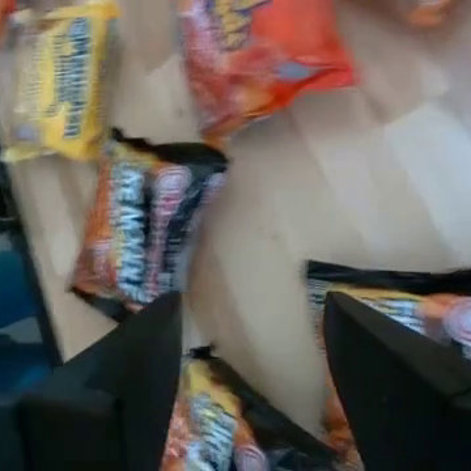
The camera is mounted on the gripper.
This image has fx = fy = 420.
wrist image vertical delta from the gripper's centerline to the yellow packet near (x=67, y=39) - 8.6 centimetres up
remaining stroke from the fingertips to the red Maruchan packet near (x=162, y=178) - 18.9 centimetres
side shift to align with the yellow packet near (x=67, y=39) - 13.4 centimetres left
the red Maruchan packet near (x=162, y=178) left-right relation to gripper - left
